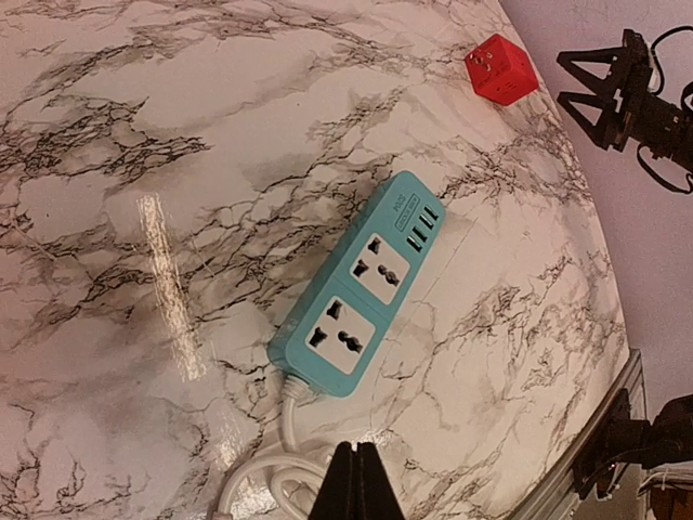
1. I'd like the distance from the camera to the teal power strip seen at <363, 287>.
0.22 meters
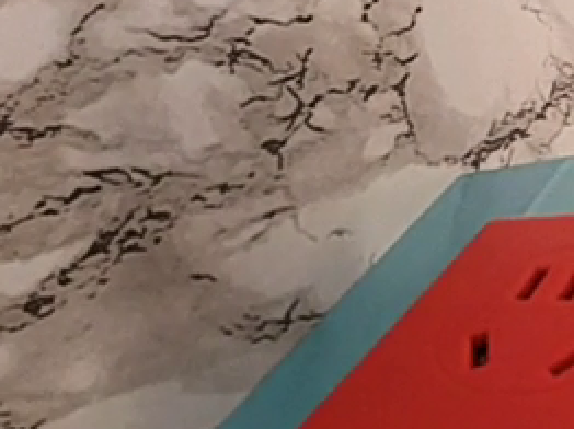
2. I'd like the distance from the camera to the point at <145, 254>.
0.12 meters
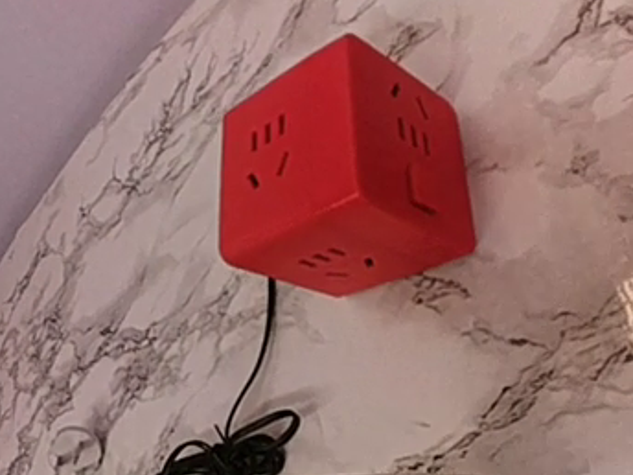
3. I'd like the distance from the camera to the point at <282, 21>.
0.32 meters
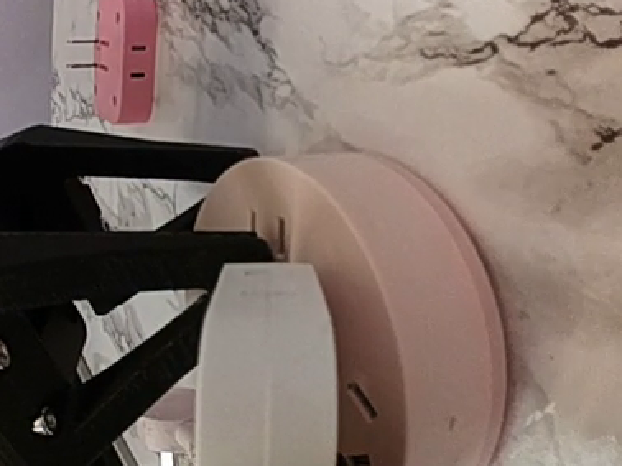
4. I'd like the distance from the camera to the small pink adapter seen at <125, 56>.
0.24 meters
